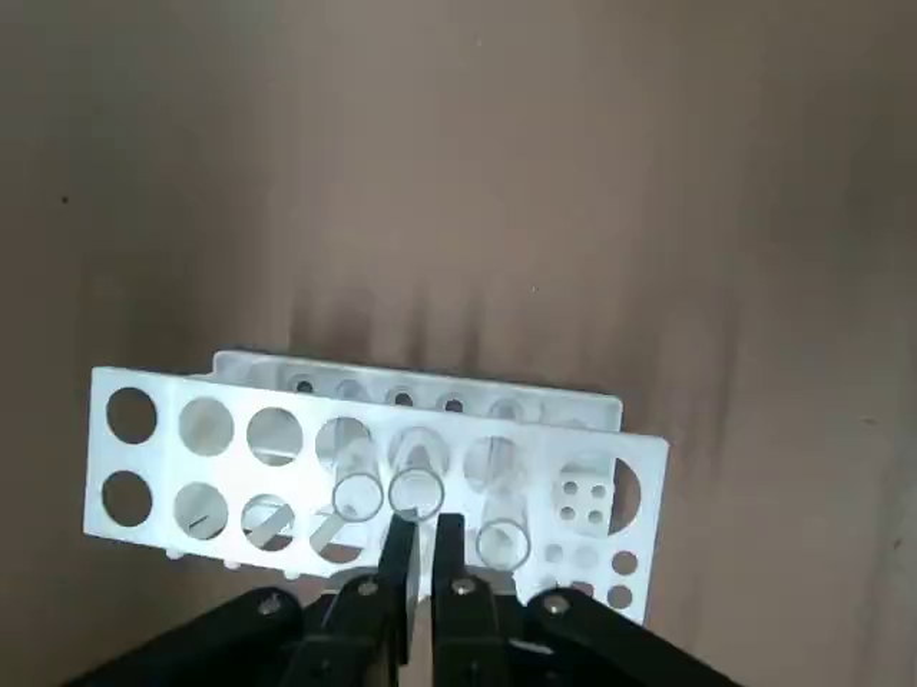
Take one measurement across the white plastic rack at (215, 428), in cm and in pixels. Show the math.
Real span: about 21.8 cm
Opposite edges: (89, 440), (657, 513)
Span in pixels = sqrt((657 - 89)^2 + (513 - 440)^2) = 573 px
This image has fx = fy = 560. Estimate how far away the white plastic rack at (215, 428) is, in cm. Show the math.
Distance from the camera = focal length * real span / span in pixels = 560 * 21.8 / 573 = 21.3 cm
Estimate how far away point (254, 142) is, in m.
0.301
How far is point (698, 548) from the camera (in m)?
0.289
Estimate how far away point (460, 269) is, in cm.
29.3
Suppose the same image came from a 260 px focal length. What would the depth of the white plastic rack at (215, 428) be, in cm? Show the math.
Distance from the camera = focal length * real span / span in pixels = 260 * 21.8 / 573 = 9.9 cm
